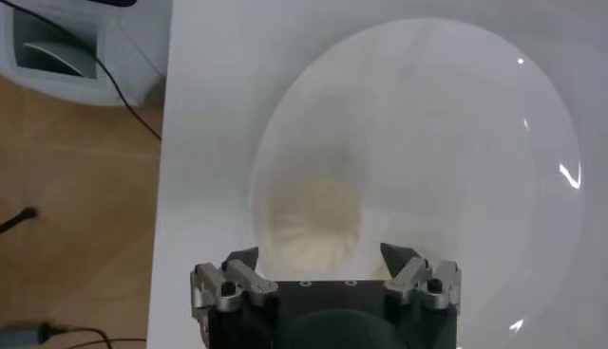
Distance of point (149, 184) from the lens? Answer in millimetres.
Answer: 979
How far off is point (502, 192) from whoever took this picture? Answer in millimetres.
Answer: 301
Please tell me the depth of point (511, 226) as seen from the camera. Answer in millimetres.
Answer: 306
